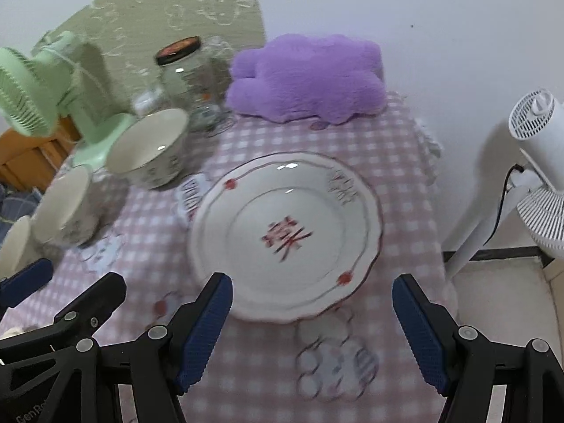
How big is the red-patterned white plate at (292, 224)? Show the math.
Actual size ≈ 17.1 cm
Edge pixels: (191, 261), (380, 212)
Size in the image = √((380 − 191)² + (261 − 212)²) = 195 px
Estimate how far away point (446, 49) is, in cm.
34.6
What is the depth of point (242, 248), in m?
0.258
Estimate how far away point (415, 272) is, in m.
0.227
